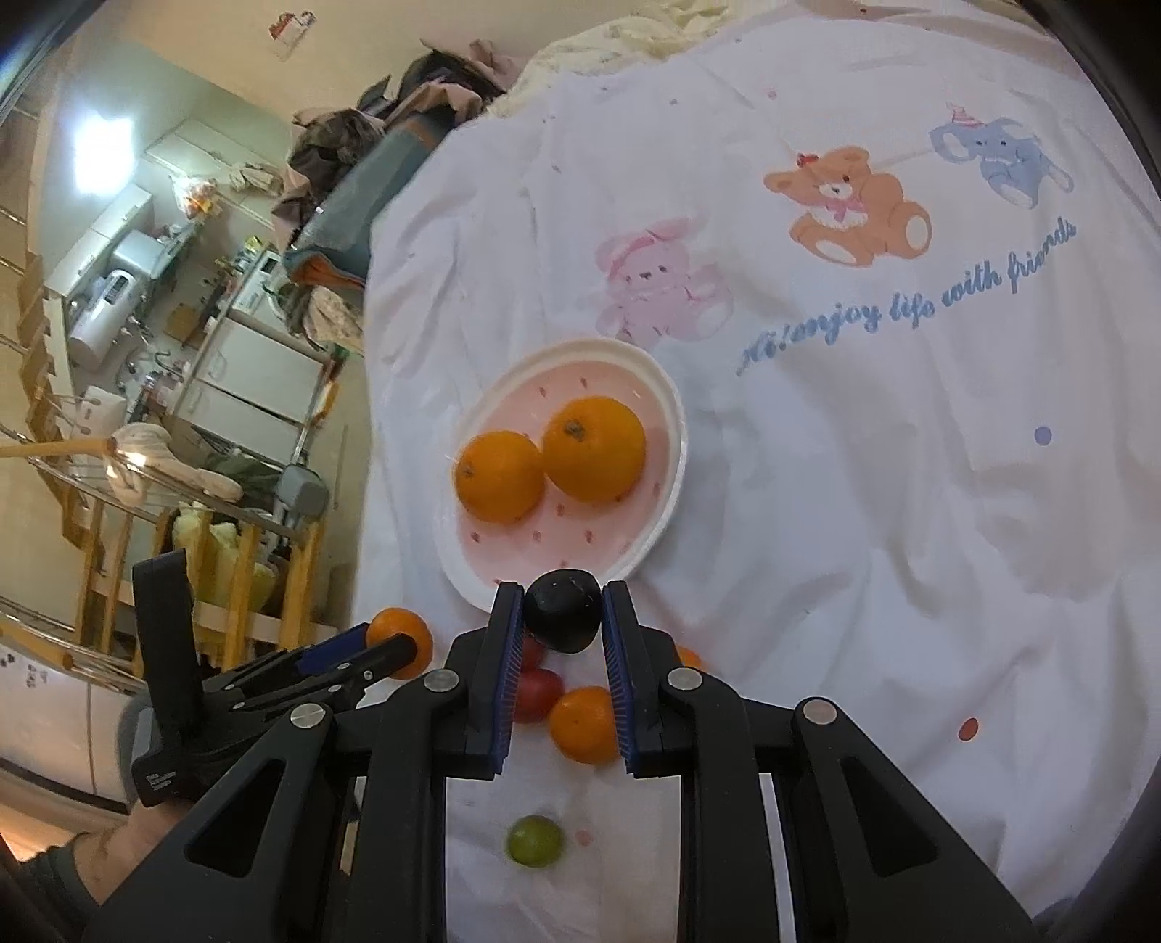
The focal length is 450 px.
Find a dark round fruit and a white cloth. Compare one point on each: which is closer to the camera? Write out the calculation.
Dark round fruit: at (562, 603), depth: about 11.4 cm
White cloth: at (880, 542), depth: about 16.4 cm
Compare the depths: 11.4 < 16.4
Answer: dark round fruit
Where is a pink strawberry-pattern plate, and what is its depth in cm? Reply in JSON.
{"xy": [606, 542], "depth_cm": 26.7}
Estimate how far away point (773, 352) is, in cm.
22.5
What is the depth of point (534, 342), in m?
0.364
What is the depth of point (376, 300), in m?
0.487
